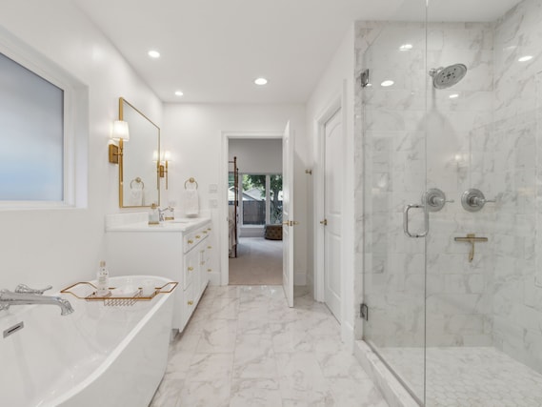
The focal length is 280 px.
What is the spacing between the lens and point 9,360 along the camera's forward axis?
1.17m

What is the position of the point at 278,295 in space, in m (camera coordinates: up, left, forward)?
(-1.10, -0.08, 3.34)

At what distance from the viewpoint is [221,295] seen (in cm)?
327

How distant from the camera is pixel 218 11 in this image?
1.95 metres

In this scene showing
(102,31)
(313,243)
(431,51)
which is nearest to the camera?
(431,51)

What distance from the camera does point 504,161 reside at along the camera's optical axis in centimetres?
185

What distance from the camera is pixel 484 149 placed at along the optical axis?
1.87 metres

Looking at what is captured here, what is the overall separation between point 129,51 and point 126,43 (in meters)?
0.14

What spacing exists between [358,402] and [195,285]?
5.51 feet

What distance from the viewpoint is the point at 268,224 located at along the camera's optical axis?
8090 mm

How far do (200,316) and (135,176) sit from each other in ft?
5.08

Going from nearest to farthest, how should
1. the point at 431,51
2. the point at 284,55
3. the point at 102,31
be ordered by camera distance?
the point at 431,51 < the point at 102,31 < the point at 284,55

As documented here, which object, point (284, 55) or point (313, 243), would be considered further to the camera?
point (313, 243)

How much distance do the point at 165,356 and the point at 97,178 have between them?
1399 millimetres

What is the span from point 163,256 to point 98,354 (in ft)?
2.48

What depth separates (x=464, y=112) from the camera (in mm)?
1858

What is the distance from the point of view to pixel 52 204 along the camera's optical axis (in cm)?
174

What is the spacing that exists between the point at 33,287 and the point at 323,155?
2.70 m

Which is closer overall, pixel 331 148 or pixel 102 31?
pixel 102 31

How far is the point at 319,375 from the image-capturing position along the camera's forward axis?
1.84 metres

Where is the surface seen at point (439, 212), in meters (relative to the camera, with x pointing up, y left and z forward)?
(-0.05, -1.07, 1.80)

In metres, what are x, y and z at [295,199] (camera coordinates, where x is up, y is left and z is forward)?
(0.05, -0.33, 3.82)
